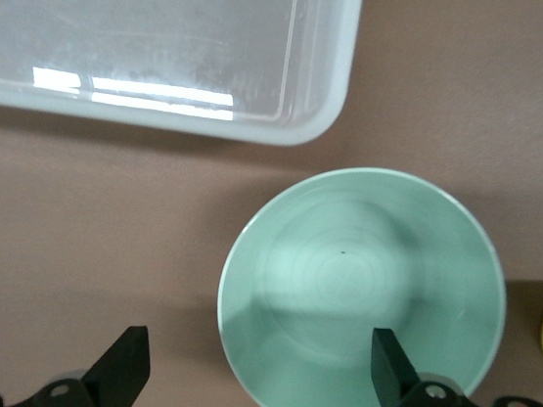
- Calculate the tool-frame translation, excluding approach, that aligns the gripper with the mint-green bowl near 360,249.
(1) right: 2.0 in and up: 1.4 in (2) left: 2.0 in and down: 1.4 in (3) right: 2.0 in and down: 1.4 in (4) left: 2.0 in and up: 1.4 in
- 1
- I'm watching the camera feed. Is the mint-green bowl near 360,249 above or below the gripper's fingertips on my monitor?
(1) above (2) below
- 1
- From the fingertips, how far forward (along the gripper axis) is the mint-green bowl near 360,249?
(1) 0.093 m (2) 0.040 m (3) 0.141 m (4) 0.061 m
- 2
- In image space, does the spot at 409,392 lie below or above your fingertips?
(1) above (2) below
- 2
